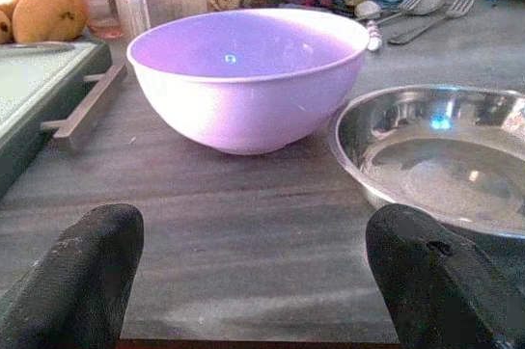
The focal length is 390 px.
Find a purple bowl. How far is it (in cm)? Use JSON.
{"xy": [244, 81], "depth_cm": 17.3}
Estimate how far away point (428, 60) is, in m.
0.350
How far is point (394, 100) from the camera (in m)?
0.230
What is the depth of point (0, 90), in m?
0.306
